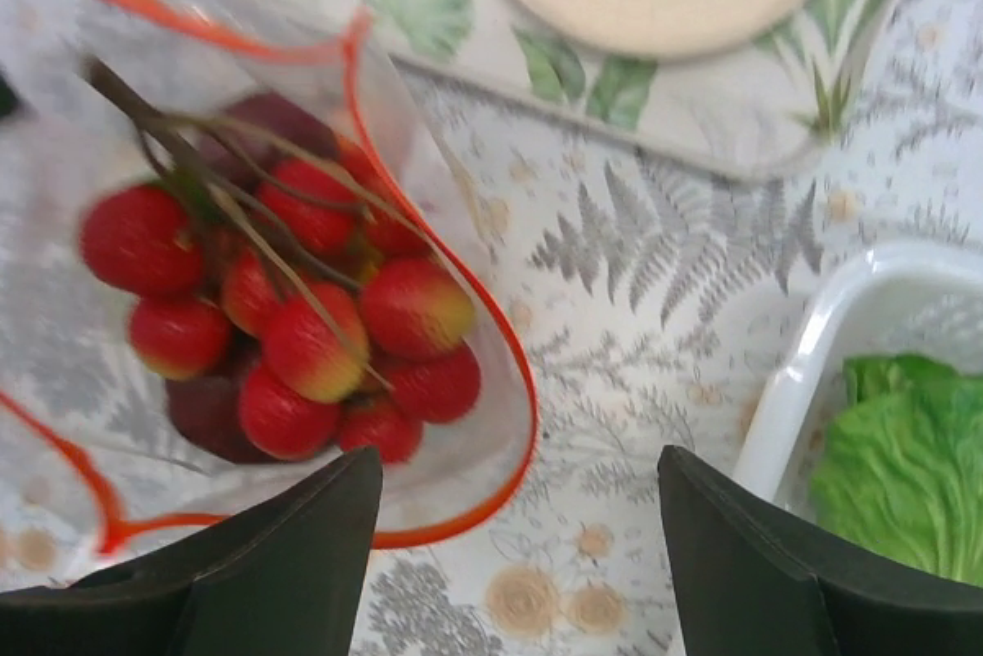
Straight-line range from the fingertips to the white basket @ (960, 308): 199 millimetres.
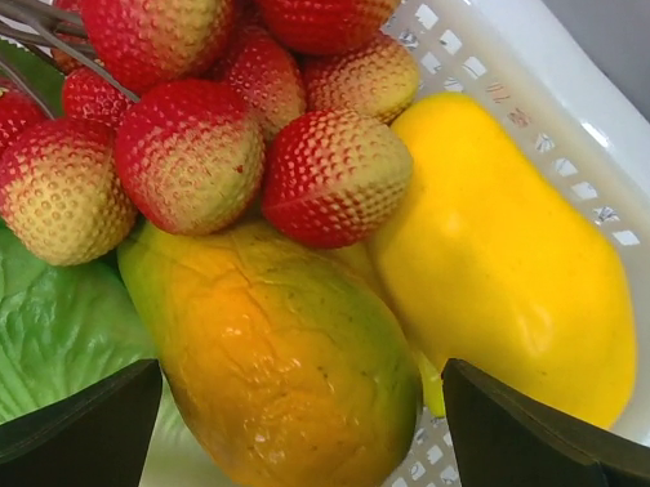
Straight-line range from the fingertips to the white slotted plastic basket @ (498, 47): 107 millimetres.
